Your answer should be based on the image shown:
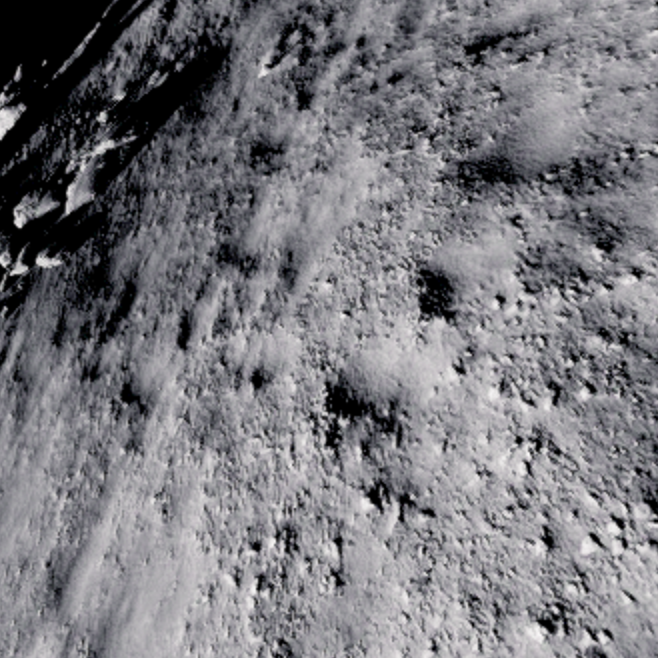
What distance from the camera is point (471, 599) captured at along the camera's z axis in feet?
11.2

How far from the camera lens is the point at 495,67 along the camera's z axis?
6074 millimetres

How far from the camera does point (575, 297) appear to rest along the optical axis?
3899mm

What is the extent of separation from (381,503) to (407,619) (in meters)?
0.69

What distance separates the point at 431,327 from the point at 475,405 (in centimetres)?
80

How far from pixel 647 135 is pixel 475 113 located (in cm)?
193

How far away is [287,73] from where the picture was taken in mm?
10645

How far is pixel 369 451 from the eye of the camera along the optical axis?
4.46 m

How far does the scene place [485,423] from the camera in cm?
388

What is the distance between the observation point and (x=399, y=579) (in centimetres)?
378

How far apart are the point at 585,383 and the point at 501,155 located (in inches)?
92.4

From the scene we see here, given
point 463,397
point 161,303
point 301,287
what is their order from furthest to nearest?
point 161,303, point 301,287, point 463,397

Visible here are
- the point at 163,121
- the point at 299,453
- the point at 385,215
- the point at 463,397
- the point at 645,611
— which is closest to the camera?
the point at 645,611

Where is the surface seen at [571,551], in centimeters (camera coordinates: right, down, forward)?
(105, 94, 317)

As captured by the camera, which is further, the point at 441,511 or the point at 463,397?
the point at 463,397

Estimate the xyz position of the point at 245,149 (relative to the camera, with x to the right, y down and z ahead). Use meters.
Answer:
(-1.39, -2.97, 10.05)

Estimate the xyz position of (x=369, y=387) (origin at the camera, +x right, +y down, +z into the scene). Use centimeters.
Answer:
(26, 38, 480)

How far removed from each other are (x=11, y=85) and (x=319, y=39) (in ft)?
73.3

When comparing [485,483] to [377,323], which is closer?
[485,483]

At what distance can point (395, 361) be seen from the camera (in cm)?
474

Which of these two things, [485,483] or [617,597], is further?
[485,483]

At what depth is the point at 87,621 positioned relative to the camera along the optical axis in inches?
236

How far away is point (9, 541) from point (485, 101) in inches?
299
